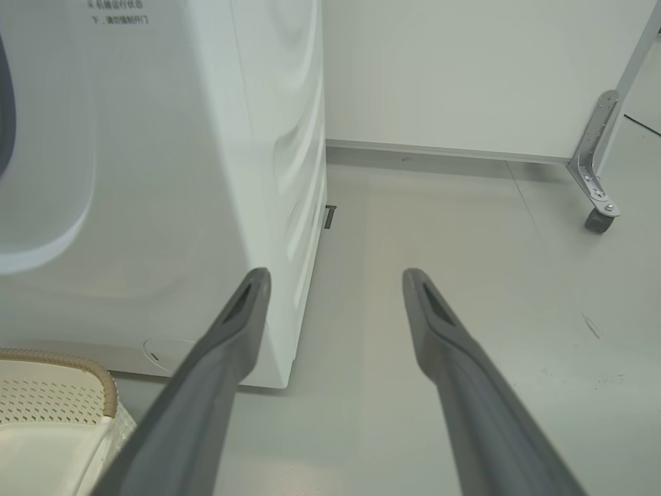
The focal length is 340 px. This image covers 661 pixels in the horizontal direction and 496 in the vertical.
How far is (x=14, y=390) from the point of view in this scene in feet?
1.163

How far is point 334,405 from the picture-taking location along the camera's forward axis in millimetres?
431

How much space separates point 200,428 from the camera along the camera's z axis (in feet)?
0.197

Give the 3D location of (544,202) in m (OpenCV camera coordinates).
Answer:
(0.486, -0.103, 0.775)

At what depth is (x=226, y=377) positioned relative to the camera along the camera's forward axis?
0.240 ft

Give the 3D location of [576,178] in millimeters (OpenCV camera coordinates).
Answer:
(539, -153, 751)

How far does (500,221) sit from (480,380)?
2.415 feet

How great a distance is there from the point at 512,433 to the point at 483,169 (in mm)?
921

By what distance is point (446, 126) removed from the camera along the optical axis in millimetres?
748

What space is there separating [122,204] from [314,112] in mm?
333

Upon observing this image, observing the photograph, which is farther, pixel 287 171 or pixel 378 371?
pixel 378 371

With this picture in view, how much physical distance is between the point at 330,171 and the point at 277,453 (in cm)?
64.2

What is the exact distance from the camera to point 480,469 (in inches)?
2.29

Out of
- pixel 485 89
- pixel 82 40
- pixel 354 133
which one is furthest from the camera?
pixel 354 133

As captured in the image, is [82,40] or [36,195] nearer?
[82,40]

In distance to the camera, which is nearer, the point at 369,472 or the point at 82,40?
the point at 82,40

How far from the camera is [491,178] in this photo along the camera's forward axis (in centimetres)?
84.5

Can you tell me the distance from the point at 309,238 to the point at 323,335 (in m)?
0.150

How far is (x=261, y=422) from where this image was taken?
0.412 m

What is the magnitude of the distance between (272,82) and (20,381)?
0.414m

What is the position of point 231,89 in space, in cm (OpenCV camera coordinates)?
(-5.7, -9.1, 19.8)

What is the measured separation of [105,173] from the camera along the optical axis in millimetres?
220

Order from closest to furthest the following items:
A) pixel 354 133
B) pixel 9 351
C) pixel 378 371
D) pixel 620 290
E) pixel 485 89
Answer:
pixel 9 351 → pixel 378 371 → pixel 620 290 → pixel 485 89 → pixel 354 133
